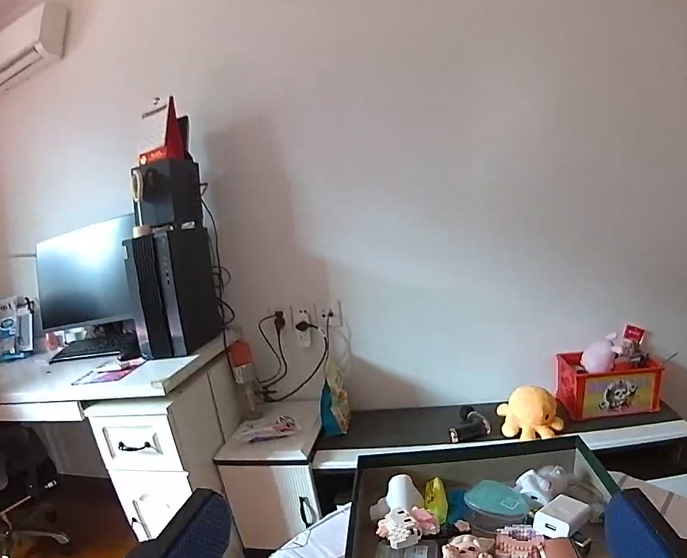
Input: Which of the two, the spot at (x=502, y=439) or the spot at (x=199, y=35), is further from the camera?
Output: spot at (x=199, y=35)
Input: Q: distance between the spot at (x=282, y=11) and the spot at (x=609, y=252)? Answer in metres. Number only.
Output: 1.41
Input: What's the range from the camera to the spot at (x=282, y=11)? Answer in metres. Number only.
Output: 1.42
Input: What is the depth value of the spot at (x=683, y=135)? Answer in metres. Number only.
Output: 1.24
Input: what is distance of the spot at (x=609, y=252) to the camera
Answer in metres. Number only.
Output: 1.33
